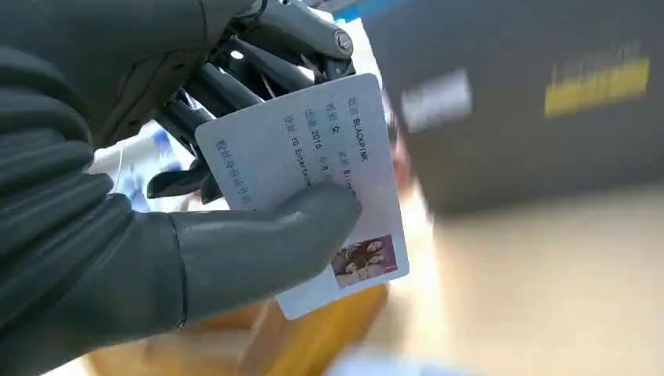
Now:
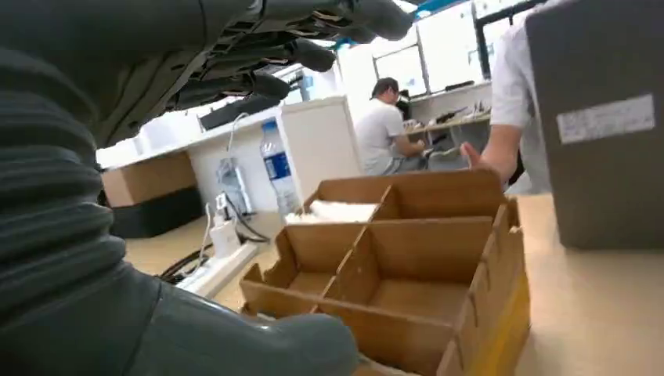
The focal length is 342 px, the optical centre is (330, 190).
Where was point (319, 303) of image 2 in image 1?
hidden
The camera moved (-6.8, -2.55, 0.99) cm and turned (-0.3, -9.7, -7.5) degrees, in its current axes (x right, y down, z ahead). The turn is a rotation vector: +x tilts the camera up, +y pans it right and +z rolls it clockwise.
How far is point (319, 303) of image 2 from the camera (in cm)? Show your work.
Same point in image 1: hidden, so can't triangulate
Depth ≈ 23.2 cm
